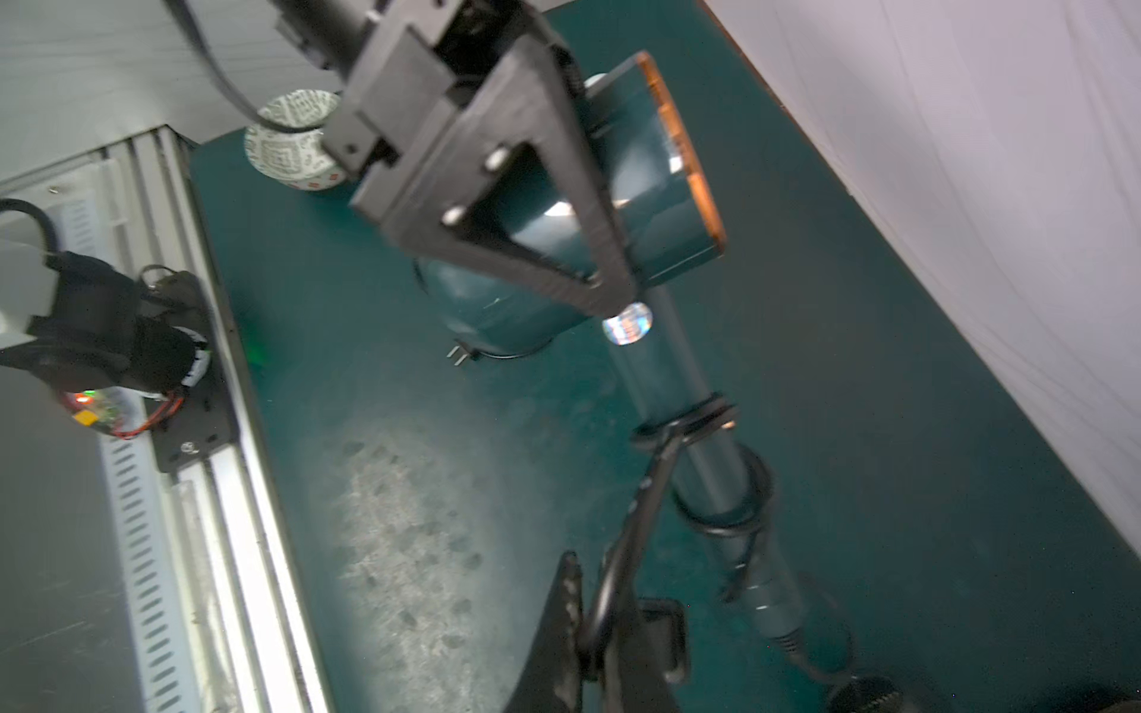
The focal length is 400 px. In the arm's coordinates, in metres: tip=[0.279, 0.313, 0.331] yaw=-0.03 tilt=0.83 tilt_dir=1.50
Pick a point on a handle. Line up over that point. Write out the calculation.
Handle: pixel (679, 382)
Spot straight below the gripper: (569, 529)
Error right in the picture ≈ 0.041 m
Error up in the picture ≈ 0.060 m
Picture right, in the arm's axes = (cos(yaw), sin(yaw)) = (cos(-0.03), sin(-0.03)) = (1.000, -0.030)
Picture up, in the arm's axes = (-sin(yaw), cos(yaw)) = (0.030, 1.000)
Move = error right * picture right + error up * picture up = 0.041 * (1.000, -0.030) + 0.060 * (0.030, 1.000) = (0.043, 0.059) m
Target = tip + move = (0.279, 0.313) + (0.043, 0.059) = (0.322, 0.372) m
Length of the move = sqrt(0.043^2 + 0.059^2) = 0.073 m
Lined up before moving (within 0.02 m)? 0.073 >= 0.02, so no
